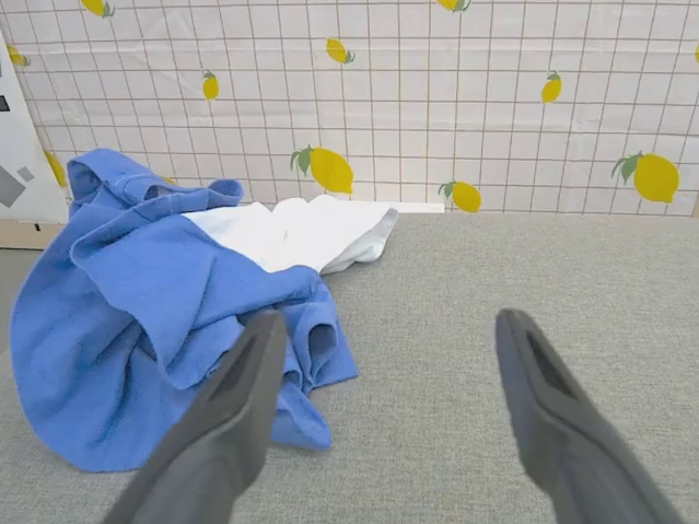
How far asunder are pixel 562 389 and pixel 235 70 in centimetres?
94.6

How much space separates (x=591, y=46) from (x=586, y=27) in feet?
0.095

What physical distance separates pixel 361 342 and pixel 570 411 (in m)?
0.253

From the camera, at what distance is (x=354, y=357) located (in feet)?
1.041

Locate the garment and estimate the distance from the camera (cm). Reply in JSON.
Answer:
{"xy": [159, 300], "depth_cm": 27.7}

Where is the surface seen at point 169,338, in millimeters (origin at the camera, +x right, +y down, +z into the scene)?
(-88, 37, 266)

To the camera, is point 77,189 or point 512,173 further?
point 512,173

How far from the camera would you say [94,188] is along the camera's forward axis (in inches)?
15.01

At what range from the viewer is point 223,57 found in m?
0.927

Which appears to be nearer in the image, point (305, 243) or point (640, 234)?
point (305, 243)

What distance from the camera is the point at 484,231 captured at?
452 millimetres

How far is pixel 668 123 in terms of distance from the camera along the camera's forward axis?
2.844 feet

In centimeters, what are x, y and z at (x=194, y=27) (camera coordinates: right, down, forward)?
(-25.1, -38.4, 90.8)

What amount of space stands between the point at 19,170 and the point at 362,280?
3.240 ft

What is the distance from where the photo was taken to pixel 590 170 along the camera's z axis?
92.7cm

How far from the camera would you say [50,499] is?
260mm

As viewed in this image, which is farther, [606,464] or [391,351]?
[391,351]

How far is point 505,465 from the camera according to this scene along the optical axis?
9.63 inches
